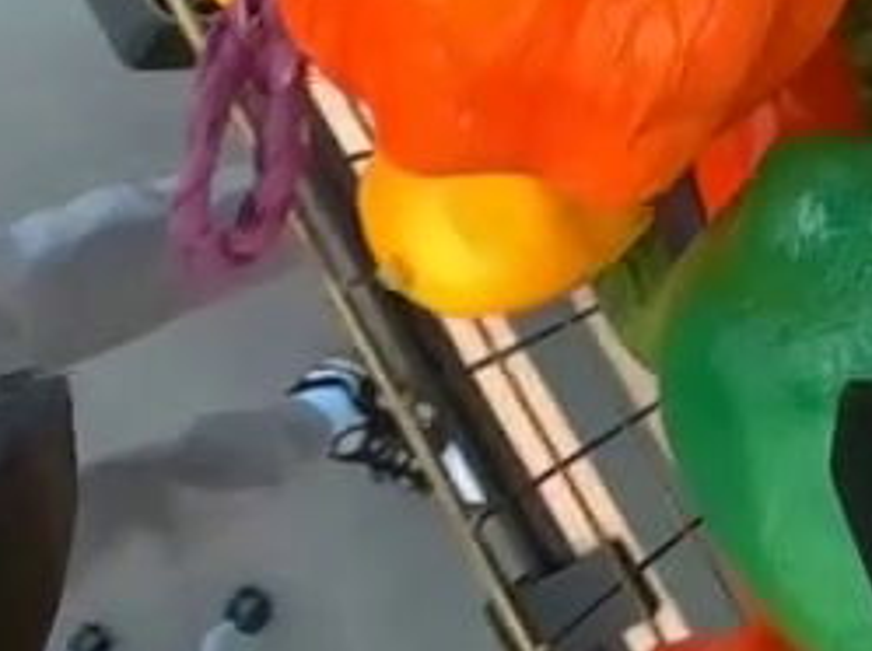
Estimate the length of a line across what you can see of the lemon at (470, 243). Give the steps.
Actual size ≈ 5.0 cm
Endpoints: (366, 227), (608, 266)
Apparent size = √((608 - 366)² + (266 - 227)²) = 245 px
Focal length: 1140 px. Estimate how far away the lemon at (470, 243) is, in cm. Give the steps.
Depth = focal length × actual size / apparent size = 1140 × 5.0 / 245 = 23.3 cm
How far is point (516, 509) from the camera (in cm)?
36.9
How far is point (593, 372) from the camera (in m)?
0.346
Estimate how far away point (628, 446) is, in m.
0.342
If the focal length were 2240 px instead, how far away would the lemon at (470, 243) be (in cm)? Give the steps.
Depth = focal length × actual size / apparent size = 2240 × 5.0 / 245 = 45.7 cm
